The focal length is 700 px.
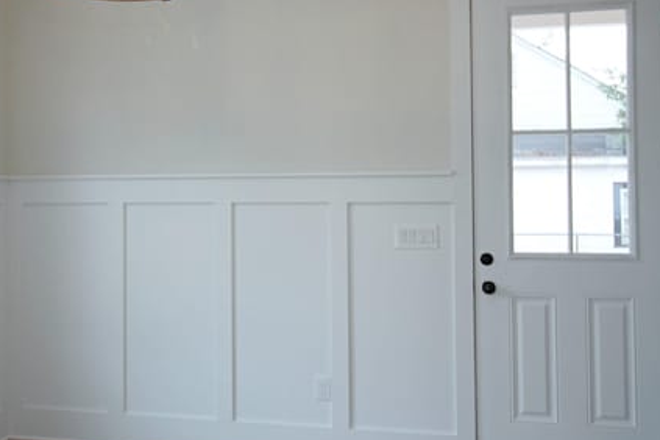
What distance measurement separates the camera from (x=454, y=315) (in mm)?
3501

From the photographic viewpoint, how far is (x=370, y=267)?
3.55m

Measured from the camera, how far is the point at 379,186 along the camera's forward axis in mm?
3519

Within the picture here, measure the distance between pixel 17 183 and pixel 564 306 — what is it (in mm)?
2914

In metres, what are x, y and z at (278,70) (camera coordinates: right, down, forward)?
(-0.27, -0.77, 3.56)

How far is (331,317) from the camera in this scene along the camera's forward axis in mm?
3566

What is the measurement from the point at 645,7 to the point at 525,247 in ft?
4.09

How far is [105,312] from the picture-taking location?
3707mm

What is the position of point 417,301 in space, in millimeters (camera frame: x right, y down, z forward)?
(427, 403, 3526)

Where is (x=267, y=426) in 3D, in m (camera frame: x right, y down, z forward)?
(-0.32, 1.06, 3.62)

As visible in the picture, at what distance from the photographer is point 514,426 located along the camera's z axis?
3.49m

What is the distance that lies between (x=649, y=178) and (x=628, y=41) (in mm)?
652

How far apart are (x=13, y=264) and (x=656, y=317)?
328 cm

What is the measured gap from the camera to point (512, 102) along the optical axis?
3.46 metres

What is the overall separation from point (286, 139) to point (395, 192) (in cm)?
62

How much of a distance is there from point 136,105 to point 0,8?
3.17ft

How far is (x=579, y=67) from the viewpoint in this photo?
135 inches

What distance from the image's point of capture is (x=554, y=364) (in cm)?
346
